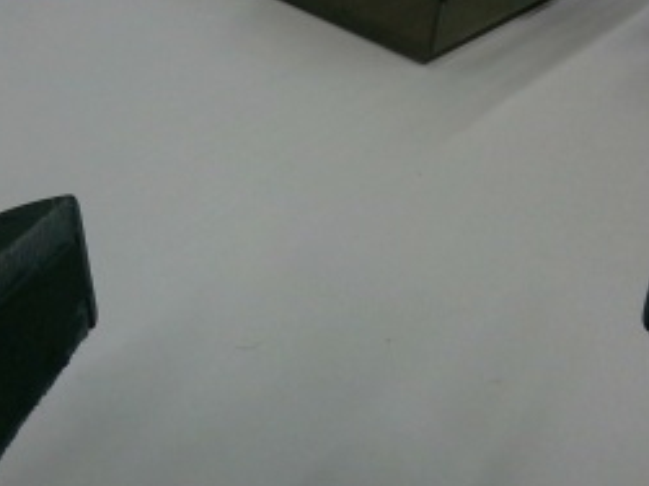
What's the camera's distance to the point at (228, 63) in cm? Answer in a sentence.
The point at (228, 63) appears at a camera distance of 28.5 cm.

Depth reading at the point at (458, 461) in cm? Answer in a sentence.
The camera is separated from the point at (458, 461) by 13.9 cm.

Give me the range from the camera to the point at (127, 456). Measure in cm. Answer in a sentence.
From where the picture was taken, the point at (127, 456) is about 13.7 cm away.

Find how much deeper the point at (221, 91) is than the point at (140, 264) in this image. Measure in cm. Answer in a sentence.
How much farther the point at (221, 91) is than the point at (140, 264) from the camera: 8.1 cm.

